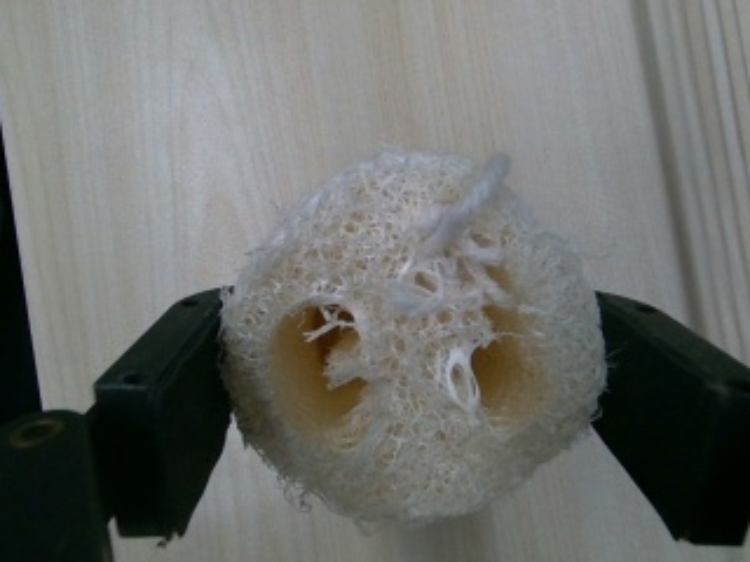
[request] Tell me how wide the loofah is.
[reply] about 0.053 m
[request] Camera distance of the loofah?
[reply] about 0.077 m
